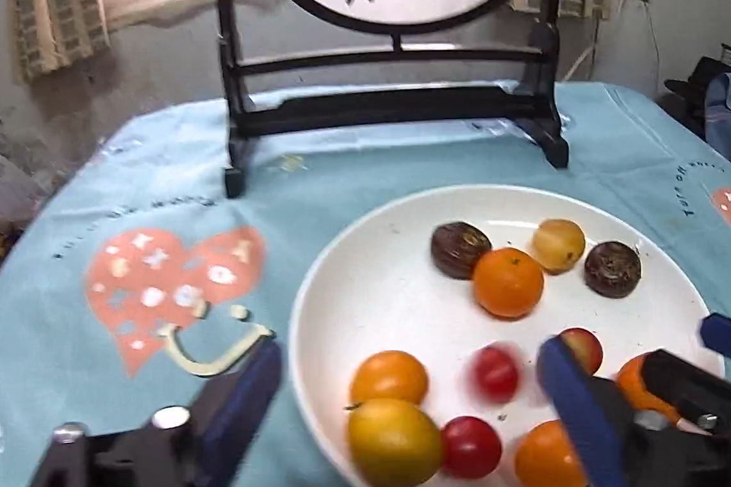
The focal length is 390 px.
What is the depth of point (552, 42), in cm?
37.4
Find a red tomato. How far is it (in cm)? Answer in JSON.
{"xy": [472, 447], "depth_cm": 15.0}
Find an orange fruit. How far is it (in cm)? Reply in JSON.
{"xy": [507, 279], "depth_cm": 22.5}
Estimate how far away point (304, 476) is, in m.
0.159
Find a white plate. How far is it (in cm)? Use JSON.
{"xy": [372, 294], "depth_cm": 24.9}
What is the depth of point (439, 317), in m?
0.241
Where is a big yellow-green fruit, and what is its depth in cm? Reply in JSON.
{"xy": [394, 441], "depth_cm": 13.4}
